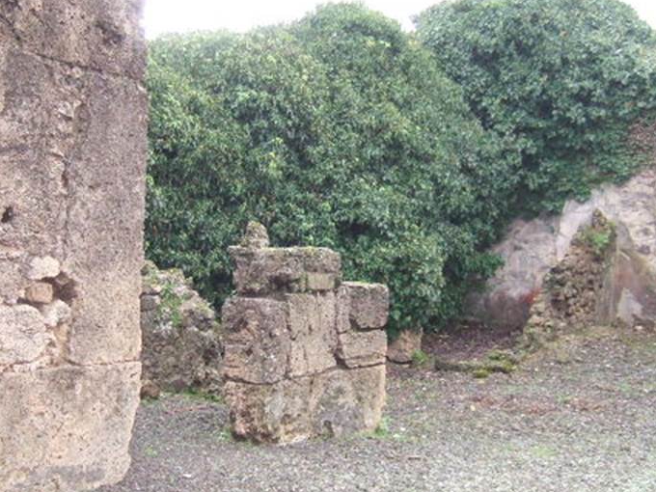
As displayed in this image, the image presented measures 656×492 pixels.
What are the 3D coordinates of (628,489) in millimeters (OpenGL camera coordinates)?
(2138, -1737, -6491)

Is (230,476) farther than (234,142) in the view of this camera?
No

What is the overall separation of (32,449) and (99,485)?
580mm

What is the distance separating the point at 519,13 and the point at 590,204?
3.57 metres

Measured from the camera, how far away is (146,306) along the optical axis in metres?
9.52

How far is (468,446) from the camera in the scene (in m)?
7.90

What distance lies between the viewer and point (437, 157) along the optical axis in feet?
48.1

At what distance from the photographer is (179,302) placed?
9.76 meters

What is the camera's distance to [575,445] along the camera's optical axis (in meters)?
8.16

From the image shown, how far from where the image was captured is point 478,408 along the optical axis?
33.1 ft

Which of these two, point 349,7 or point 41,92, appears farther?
point 349,7

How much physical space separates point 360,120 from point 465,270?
385 cm

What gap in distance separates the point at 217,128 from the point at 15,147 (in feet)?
24.0

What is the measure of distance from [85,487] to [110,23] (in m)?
2.79

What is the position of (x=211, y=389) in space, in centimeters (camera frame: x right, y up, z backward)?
(-124, -153, -956)

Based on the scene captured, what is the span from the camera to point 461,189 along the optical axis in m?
15.1

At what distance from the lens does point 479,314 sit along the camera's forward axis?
54.6 ft

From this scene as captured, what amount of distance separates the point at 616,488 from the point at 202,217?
22.0 ft

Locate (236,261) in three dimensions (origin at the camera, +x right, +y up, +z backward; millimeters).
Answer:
(-772, -135, -7611)

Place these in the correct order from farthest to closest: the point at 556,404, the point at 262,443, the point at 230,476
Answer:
the point at 556,404
the point at 262,443
the point at 230,476

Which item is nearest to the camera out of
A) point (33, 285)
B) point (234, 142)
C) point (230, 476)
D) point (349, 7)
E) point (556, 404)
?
point (33, 285)

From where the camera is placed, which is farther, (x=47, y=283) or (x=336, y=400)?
(x=336, y=400)

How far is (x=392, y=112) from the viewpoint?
13977 millimetres
